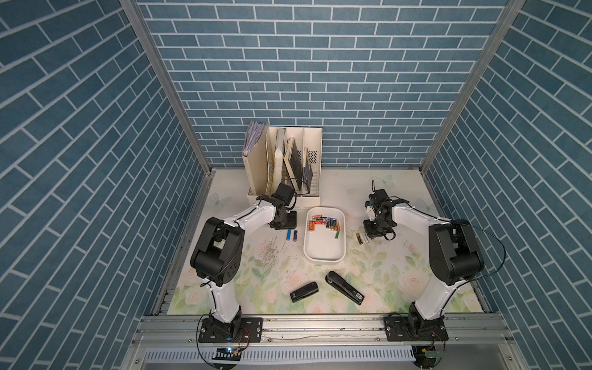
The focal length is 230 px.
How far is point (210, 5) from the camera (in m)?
0.724
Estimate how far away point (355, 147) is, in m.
1.165
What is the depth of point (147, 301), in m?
0.806
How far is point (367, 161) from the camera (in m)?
1.240
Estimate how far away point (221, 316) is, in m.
0.615
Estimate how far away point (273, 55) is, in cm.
83.2
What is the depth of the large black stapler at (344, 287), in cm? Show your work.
Endpoints: (325, 274), (364, 300)
Real size ≈ 15.7 cm
Apparent size = √((364 - 325)² + (300 - 274)²) = 47 px
Distance from the camera = focal length · real size / apparent size = 230 · 15.7 / 47 = 76.8 cm
